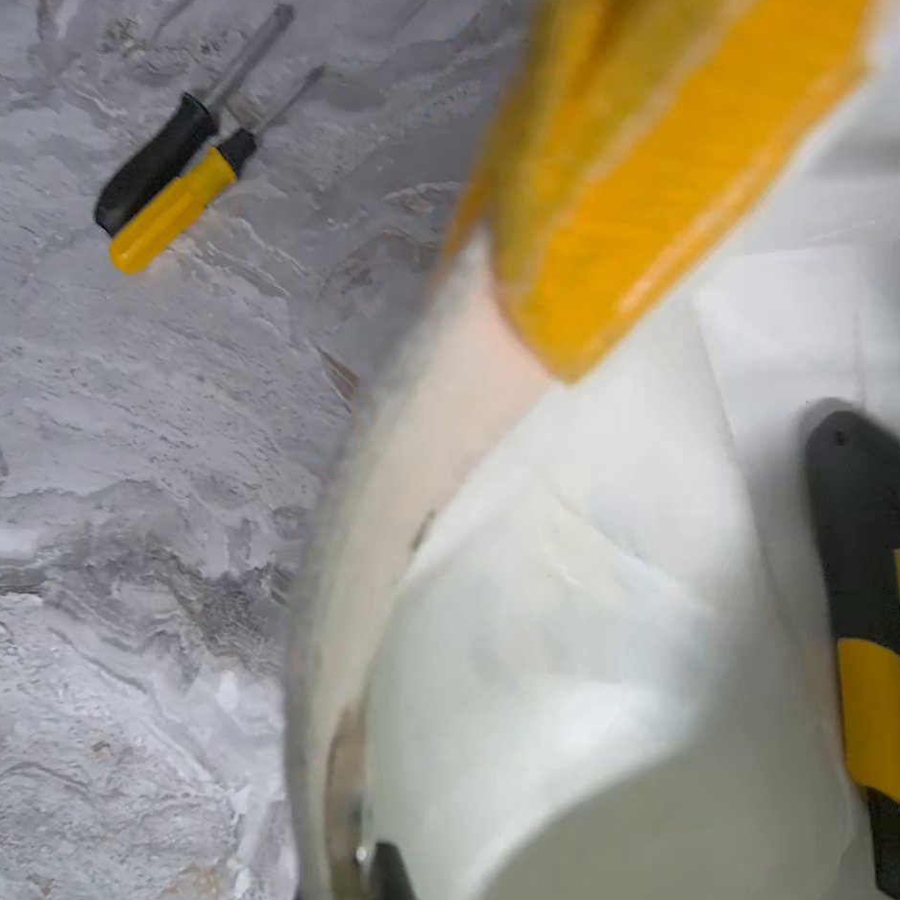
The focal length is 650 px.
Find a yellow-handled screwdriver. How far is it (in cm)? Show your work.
Location: (174, 209)
Edges: (115, 266), (322, 67)
Apparent size = √((322 - 115)² + (266 - 67)²) = 287 px
Actual size ≈ 14.3 cm
Distance = focal length × actual size / apparent size = 650 × 14.3 / 287 = 32.4 cm
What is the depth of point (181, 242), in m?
0.33
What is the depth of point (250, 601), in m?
0.30
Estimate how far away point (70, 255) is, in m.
0.35
